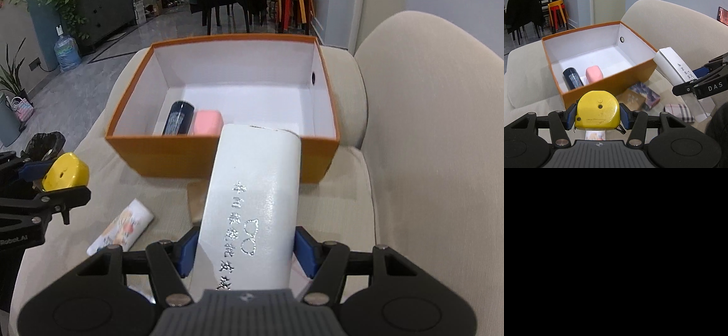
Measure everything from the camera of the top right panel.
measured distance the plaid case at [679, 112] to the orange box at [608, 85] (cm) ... 20.5
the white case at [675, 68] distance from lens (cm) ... 18.1
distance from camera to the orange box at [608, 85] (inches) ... 10.8
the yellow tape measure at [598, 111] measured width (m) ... 0.044
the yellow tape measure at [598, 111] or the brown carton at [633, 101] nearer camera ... yellow tape measure
